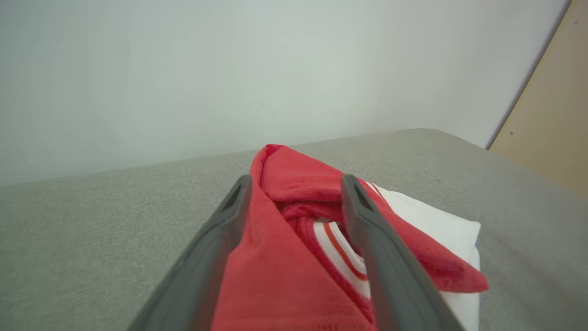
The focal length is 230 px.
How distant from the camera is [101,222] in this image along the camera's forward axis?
7.82 inches

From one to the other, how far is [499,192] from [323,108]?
392mm

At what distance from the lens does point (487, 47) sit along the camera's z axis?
0.775 m

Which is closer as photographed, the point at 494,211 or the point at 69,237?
the point at 69,237

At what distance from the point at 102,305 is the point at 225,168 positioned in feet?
0.631

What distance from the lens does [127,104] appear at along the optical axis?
1.256 ft

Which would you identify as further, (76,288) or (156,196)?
(156,196)

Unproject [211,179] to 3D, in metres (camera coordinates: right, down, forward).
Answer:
(-0.100, 0.026, 0.280)

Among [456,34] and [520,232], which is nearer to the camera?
[520,232]

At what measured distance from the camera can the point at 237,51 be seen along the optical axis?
0.424 m

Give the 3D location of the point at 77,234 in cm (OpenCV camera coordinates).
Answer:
(-18.4, 6.5, 18.4)

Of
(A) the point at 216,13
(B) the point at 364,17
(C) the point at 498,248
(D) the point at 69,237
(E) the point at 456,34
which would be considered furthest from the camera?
(E) the point at 456,34

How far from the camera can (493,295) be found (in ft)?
0.611

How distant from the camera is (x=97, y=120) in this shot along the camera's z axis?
0.372 metres

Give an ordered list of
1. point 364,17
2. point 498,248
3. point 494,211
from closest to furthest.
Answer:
1. point 498,248
2. point 494,211
3. point 364,17

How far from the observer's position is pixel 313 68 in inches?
20.29

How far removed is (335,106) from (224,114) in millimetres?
289

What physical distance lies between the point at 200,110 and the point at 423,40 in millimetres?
636

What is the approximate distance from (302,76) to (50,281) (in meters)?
0.496

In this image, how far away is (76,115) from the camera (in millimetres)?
355

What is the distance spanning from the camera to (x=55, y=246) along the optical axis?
0.171 m

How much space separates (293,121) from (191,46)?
270 millimetres

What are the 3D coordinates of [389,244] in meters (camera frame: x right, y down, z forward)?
(0.030, 0.026, 0.068)
